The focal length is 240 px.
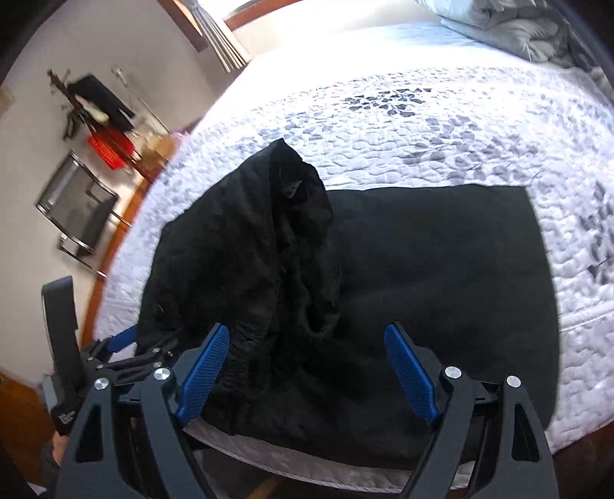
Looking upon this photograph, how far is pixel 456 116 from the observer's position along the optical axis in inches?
10.24

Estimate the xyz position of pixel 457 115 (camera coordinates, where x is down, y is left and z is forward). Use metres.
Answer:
(-0.227, -0.236, 0.260)

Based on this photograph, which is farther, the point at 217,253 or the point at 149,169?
the point at 149,169

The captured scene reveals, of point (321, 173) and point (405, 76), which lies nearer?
point (321, 173)

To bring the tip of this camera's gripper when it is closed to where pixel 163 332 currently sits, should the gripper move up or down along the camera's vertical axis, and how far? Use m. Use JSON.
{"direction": "down", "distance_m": 0.041}

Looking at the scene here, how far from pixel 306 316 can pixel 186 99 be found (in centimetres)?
247.8

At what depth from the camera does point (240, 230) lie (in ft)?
0.58

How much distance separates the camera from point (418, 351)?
0.08 m

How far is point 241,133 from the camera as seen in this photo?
1.602 ft

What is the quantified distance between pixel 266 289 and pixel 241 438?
162 mm

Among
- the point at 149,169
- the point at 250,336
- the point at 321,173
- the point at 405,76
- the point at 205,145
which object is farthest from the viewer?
the point at 149,169

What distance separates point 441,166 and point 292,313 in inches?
9.34

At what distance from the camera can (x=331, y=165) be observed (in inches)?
11.98

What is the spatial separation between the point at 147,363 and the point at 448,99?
21.62 inches

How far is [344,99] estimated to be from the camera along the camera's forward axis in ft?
1.31

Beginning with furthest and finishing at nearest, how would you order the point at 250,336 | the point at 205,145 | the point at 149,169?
the point at 149,169 > the point at 205,145 > the point at 250,336

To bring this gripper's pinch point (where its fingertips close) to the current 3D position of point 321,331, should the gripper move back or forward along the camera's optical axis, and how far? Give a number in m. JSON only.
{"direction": "forward", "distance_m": 0.042}

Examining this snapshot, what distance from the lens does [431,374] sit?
0.228ft

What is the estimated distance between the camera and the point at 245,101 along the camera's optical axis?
637 mm

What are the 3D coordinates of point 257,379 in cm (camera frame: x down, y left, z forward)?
(9.7, 4.0, 17.3)

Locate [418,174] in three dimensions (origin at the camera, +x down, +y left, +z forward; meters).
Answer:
(-0.101, -0.131, 0.242)

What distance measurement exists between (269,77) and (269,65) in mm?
267

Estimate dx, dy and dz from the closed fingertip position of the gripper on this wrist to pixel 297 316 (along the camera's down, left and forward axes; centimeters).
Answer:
(0.5, 0.8, 4.4)

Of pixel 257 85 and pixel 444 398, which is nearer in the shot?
pixel 444 398

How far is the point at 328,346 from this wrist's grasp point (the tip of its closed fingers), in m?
0.06

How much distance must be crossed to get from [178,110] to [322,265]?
101.08 inches

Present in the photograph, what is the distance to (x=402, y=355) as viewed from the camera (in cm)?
8.9
